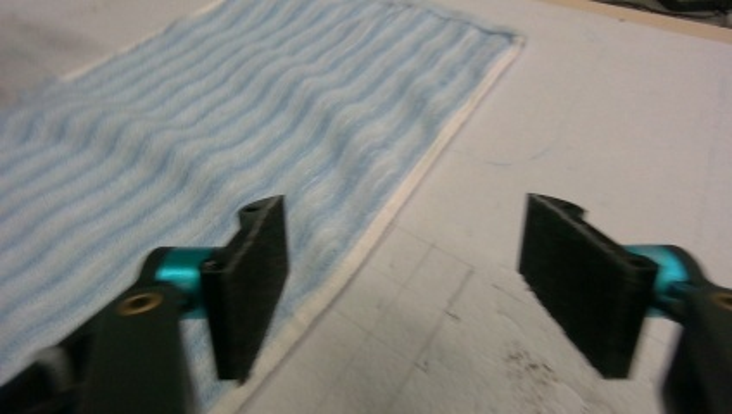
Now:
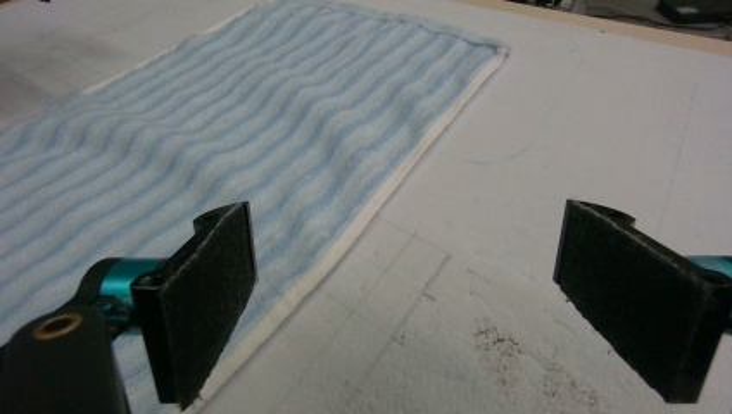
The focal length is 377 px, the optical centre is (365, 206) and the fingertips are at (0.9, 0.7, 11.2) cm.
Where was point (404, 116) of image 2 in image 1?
[416, 112]
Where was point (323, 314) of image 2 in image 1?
[338, 337]
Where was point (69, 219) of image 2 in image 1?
[48, 226]
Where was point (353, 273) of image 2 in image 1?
[368, 289]
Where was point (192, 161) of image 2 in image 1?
[186, 159]
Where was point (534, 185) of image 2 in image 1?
[560, 189]
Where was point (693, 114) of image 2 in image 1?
[722, 112]
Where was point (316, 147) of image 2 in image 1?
[322, 145]
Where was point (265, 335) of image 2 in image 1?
[273, 363]
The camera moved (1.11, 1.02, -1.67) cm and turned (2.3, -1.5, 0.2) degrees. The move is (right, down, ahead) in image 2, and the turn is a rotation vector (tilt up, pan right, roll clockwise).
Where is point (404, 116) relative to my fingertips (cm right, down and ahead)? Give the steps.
Match in image 1: (416, 112)
Lens distortion: small
Corrected for the turn = (416, 112) rotated by (-2.3, 1.5, -0.2) degrees = (425, 127)
Parallax in x = 425 - 404 = 21 px
Pixels from centre = 425 - 365 = 60 px
Depth = (focal length · move right - pixels from centre · move ahead) / parallax = (377 · 1.11 - 60 · (-1.67)) / 21 = (418.47 - (-100.2)) / 21 = 518.67 / 21 = 24.7 cm
Right of the camera = (x - centre x) · depth / focal length = (404 - 365) · 24.7 / 377 = 2.6 cm
Down from the camera = (y - centre y) · depth / focal length = (116 - 206) · 24.7 / 377 = -5.9 cm
From the fingertips = (right, down, depth) - fingertips = (2.6, -5.9, 24.7) - (0.9, 0.7, 11.2) = (1.7, -6.6, 13.5) cm
Is that point where the fingertips would close? no
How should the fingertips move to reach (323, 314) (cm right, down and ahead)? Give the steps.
Match in image 1: (338, 337)
Lens distortion: small
Corrected for the turn = (338, 337) rotated by (-2.3, 1.5, -0.2) degrees = (348, 354)
Parallax in y = 354 - 314 = 40 px
Pixels from centre = 354 - 206 = 148 px
Depth = (focal length · move down - pixels from centre · move ahead) / parallax = (377 · 1.02 - 148 · (-1.67)) / 40 = (384.54 - (-247.16)) / 40 = 631.7 / 40 = 15.8 cm
Right of the camera = (x - centre x) · depth / focal length = (323 - 365) · 15.8 / 377 = -1.8 cm
Down from the camera = (y - centre y) · depth / focal length = (314 - 206) · 15.8 / 377 = 4.5 cm
From the fingertips = (right, down, depth) - fingertips = (-1.8, 4.5, 15.8) - (0.9, 0.7, 11.2) = (-2.7, 3.8, 4.6) cm
Is that point where the fingertips would close? no
